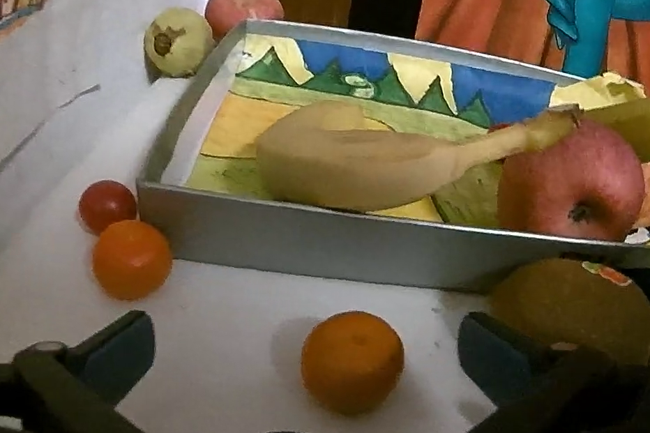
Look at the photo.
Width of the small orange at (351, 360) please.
1.3 inches.
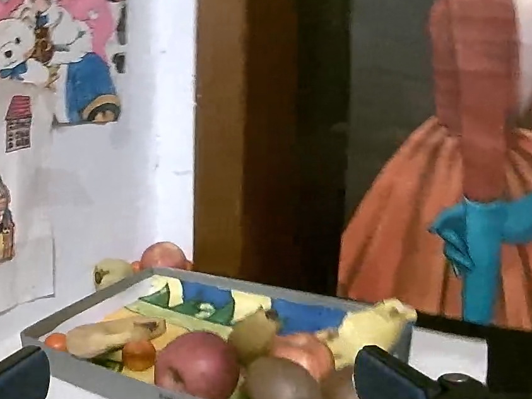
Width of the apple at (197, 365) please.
2.7 inches.
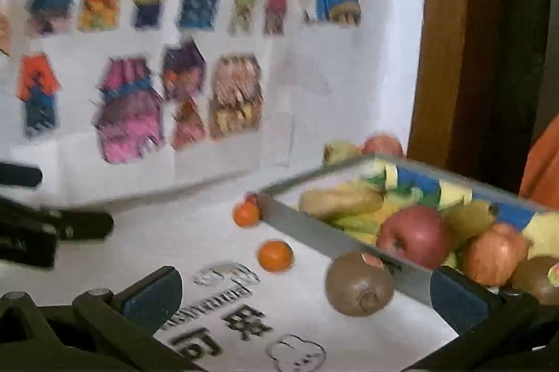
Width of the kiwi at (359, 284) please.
2.3 inches.
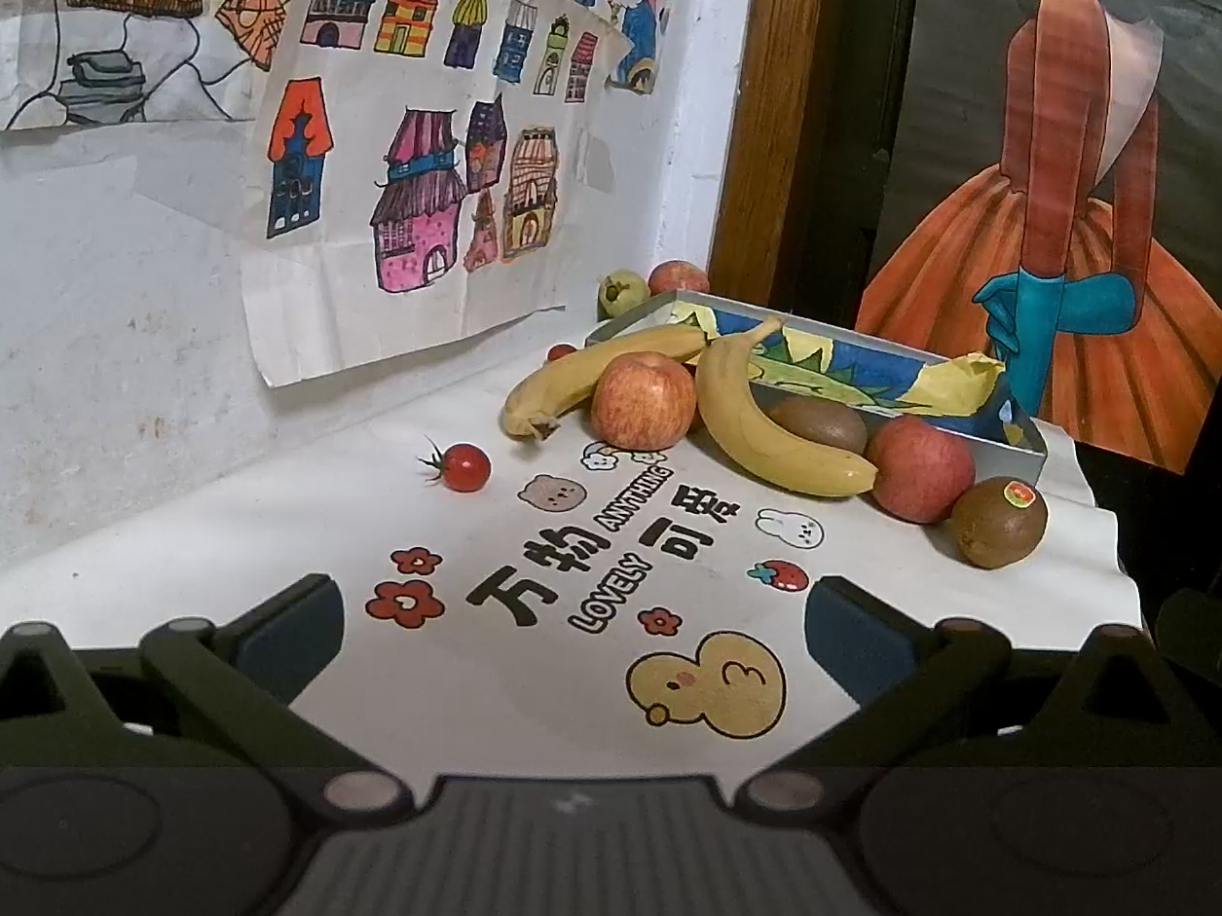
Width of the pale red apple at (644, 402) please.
2.6 inches.
